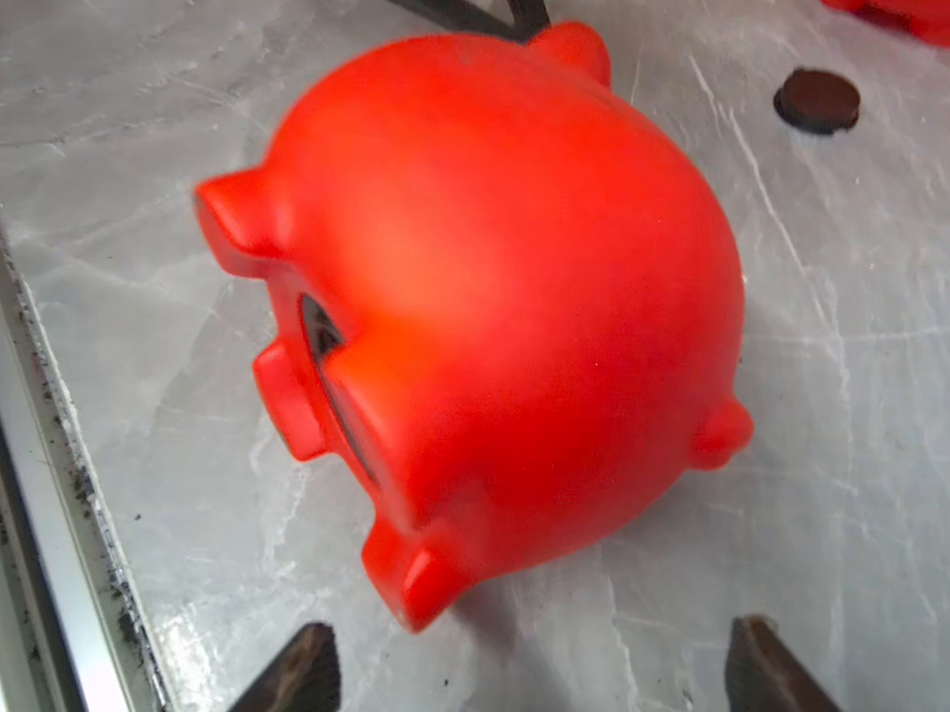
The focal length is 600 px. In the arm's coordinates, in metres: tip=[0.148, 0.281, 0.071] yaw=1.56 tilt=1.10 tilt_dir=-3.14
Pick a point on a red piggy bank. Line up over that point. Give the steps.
Red piggy bank: pixel (484, 239)
Going straight down, the gripper lands at: (543, 700)
Offset right in the image ~ -0.008 m
Offset up in the image ~ 0.047 m
Image right, in the arm's axes = (cos(yaw), sin(yaw)) = (cos(1.56), sin(1.56)) = (0.011, 1.000)
Image up, in the arm's axes = (-sin(yaw), cos(yaw)) = (-1.000, 0.011)
Move = offset right * image right + offset up * image up = -0.008 * (0.011, 1.000) + 0.047 * (-1.000, 0.011) = (-0.047, -0.007) m
New position = tip + move = (0.148, 0.281) + (-0.047, -0.007) = (0.101, 0.274) m
Distance to move = sqrt((-0.047)**2 + (-0.007)**2) = 0.048 m
Lined up before moving (within 0.02 m)? 0.048 >= 0.02, so no
